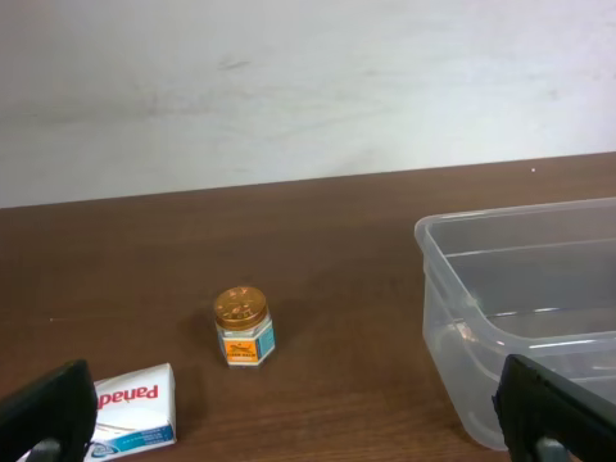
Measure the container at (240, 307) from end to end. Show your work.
Actual span ≈ 6.0 cm
Endpoints: (237, 287), (251, 365)
Span in pixels = √((251 − 237)² + (365 − 287)²) = 79 px
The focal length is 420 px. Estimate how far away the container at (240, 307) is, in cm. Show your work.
Distance = focal length × actual span / span in pixels = 420 × 6.0 / 79 = 31.9 cm
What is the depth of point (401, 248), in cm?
44.8
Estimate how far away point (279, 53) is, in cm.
53.6
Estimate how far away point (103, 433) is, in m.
0.25
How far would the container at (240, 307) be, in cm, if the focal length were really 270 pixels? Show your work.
Distance = focal length × actual span / span in pixels = 270 × 6.0 / 79 = 20.5 cm
